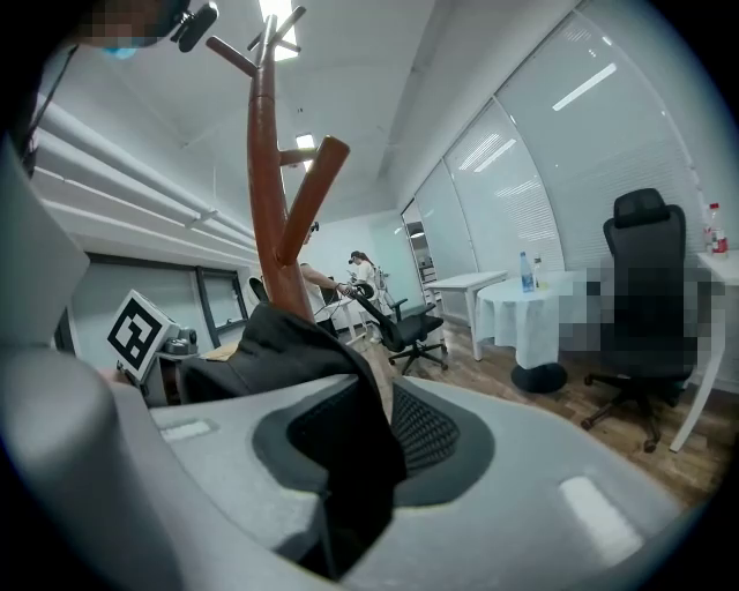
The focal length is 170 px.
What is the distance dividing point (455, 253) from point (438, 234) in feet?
1.660

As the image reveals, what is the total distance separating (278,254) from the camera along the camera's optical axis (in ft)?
0.418

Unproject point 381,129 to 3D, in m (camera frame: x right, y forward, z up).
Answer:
(0.161, 2.369, 2.785)

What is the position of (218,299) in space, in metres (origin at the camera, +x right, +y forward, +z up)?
(-2.357, 2.182, -0.121)

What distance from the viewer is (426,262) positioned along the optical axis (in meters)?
4.220

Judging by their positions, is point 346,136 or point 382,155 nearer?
point 346,136

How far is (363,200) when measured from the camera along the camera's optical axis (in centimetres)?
402.6

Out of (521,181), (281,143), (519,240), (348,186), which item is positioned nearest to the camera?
(521,181)

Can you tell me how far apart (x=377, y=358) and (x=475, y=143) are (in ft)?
9.503

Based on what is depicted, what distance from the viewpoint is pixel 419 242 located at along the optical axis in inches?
164.50

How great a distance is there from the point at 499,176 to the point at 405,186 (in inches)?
90.53

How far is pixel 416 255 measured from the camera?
417.2 cm

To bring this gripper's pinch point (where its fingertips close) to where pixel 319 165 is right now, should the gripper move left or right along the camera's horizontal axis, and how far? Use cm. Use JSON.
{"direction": "left", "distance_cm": 2.6}

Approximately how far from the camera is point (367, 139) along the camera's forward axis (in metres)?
2.545

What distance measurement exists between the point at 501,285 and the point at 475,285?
271 millimetres

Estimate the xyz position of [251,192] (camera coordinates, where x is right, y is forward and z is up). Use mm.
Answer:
(-113, 131, 93)

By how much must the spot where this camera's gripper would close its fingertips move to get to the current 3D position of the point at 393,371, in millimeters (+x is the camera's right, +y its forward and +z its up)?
(243, 1761, -846)

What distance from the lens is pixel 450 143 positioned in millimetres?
1722

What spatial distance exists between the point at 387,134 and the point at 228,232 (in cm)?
304.0

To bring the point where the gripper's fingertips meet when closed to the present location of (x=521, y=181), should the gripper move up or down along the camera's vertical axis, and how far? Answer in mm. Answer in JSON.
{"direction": "up", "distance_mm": 1044}

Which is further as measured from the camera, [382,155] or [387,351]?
[382,155]

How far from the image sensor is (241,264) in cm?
254.0

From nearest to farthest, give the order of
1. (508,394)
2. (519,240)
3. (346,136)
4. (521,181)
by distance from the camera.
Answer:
1. (508,394)
2. (521,181)
3. (519,240)
4. (346,136)

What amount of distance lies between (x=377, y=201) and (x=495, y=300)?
3.975 m

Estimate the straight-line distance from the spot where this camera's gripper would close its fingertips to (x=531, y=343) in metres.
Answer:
1.042

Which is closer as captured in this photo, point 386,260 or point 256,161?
point 256,161

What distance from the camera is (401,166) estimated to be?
3.150 meters
